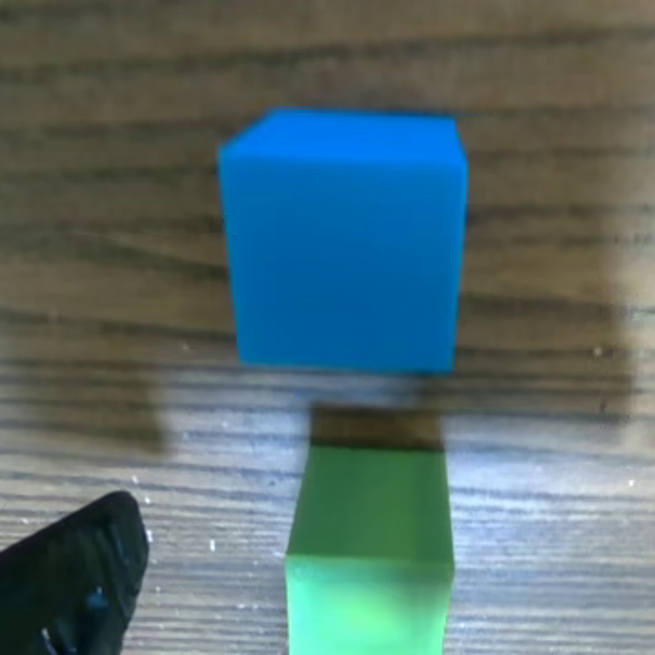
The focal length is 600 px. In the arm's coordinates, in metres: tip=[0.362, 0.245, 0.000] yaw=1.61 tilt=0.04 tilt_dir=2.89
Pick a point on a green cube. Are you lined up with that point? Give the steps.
Green cube: at (368, 557)
Going straight down, the gripper lands at: (410, 516)
Offset right in the image: about -0.006 m
Offset up in the image: about -0.001 m
Image right, in the arm's axes = (cos(yaw), sin(yaw)) = (cos(1.61), sin(1.61)) = (-0.039, 0.999)
Image up, in the arm's axes = (-sin(yaw), cos(yaw)) = (-0.999, -0.039)
Move = offset right * image right + offset up * image up = -0.006 * (-0.039, 0.999) + (-0.001) * (-0.999, -0.039) = (0.001, -0.006) m
Target = tip + move = (0.362, 0.245) + (0.001, -0.006) = (0.363, 0.239) m
Length of the move = sqrt(0.001^2 + (-0.006)^2) = 0.006 m
Lined up (within 0.02 m)? 0.006 < 0.02, so yes
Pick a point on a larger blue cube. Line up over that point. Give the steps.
Larger blue cube: at (344, 181)
Going straight down, the gripper lands at: (410, 516)
Offset right in the image: about -0.008 m
Offset up in the image: about 0.057 m
Image right, in the arm's axes = (cos(yaw), sin(yaw)) = (cos(1.61), sin(1.61)) = (-0.039, 0.999)
Image up, in the arm's axes = (-sin(yaw), cos(yaw)) = (-0.999, -0.039)
Move = offset right * image right + offset up * image up = -0.008 * (-0.039, 0.999) + 0.057 * (-0.999, -0.039) = (-0.057, -0.010) m
Target = tip + move = (0.362, 0.245) + (-0.057, -0.010) = (0.305, 0.235) m
Length of the move = sqrt((-0.057)^2 + (-0.010)^2) = 0.058 m
Lined up to begin with (within 0.02 m)? 0.058 >= 0.02, so no
